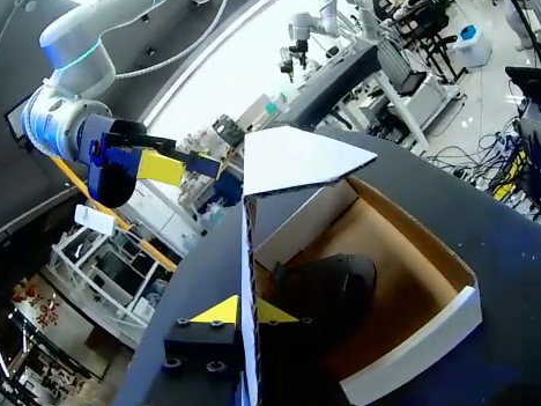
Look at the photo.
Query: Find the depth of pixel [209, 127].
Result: around 4.72 meters
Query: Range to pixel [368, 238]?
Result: around 0.20 meters
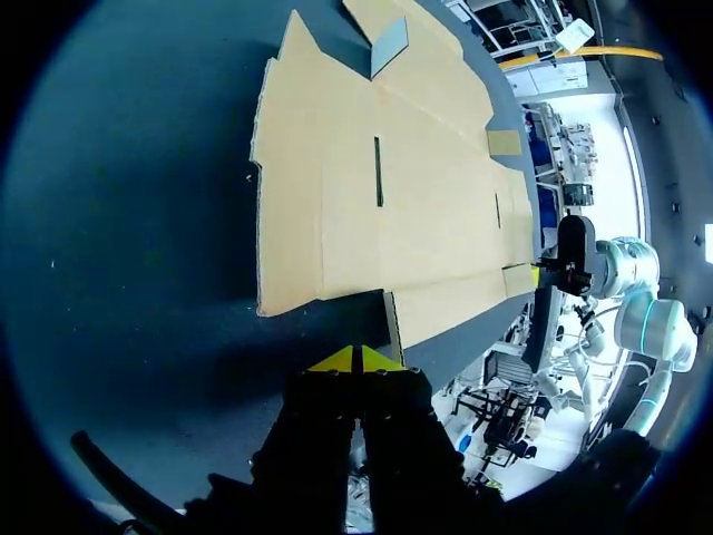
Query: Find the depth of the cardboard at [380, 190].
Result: around 0.13 meters
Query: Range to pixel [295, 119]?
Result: around 0.09 meters
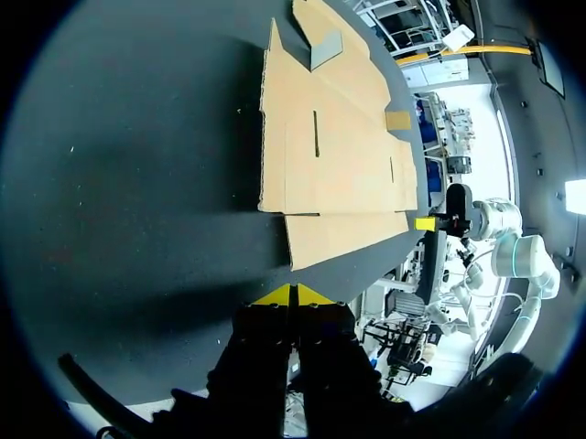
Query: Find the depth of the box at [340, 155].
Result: around 0.18 meters
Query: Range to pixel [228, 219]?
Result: around 0.10 meters
